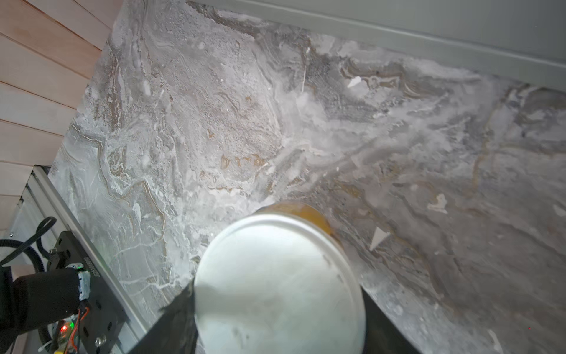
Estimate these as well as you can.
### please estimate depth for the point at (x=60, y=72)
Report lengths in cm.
~40.7 cm

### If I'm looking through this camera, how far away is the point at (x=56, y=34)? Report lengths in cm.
~38.1 cm

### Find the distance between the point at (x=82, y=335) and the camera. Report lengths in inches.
~10.5 in

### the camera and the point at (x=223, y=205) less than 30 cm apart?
Yes

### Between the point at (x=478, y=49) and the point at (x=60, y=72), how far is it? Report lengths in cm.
~64.5 cm

